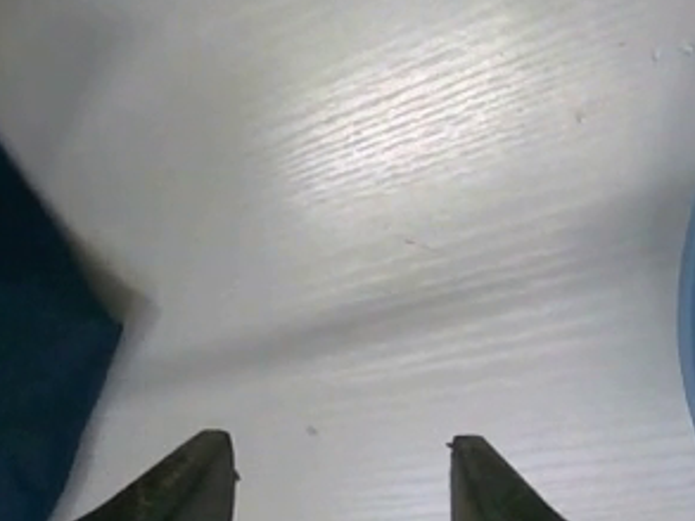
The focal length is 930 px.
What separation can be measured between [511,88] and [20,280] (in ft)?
0.59

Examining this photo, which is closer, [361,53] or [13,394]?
[361,53]

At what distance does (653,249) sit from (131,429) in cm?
18.5

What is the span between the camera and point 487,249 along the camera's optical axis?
0.25 meters

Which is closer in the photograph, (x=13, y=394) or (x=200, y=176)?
(x=200, y=176)

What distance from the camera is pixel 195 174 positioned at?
0.932ft

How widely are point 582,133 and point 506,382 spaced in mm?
72

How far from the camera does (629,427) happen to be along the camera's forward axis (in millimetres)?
248

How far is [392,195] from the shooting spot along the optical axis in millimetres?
259

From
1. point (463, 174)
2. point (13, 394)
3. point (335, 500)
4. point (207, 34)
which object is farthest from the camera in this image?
point (13, 394)

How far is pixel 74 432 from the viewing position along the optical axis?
1.082 feet

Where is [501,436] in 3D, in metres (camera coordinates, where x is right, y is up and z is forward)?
(0.044, -0.051, 0.264)

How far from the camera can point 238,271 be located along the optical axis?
286 mm

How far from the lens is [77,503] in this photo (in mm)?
341

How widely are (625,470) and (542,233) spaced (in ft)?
0.23

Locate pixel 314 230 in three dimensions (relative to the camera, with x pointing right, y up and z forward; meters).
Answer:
(-0.009, 0.008, 0.272)

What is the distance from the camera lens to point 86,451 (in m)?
0.33

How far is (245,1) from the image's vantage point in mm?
263

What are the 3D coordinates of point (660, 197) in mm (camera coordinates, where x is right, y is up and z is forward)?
(78, 15, 231)

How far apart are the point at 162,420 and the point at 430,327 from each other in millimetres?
105

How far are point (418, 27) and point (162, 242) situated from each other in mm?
107

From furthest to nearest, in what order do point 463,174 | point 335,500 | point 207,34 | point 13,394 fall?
point 13,394, point 335,500, point 207,34, point 463,174

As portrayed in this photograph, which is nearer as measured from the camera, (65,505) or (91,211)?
(91,211)
